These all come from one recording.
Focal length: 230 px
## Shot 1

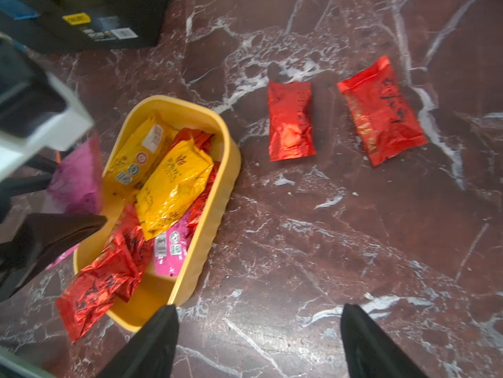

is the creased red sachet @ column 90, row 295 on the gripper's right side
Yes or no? No
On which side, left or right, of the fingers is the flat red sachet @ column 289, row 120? right
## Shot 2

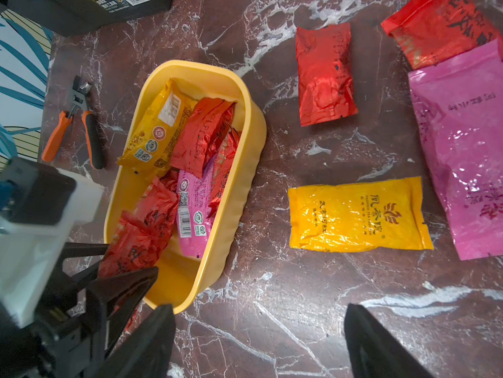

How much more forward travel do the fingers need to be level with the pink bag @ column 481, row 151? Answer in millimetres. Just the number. 90
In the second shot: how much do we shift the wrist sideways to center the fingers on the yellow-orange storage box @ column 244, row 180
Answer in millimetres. left 16
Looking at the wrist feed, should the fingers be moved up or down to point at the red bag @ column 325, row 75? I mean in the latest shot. up
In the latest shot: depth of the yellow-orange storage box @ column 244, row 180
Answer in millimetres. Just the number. 246
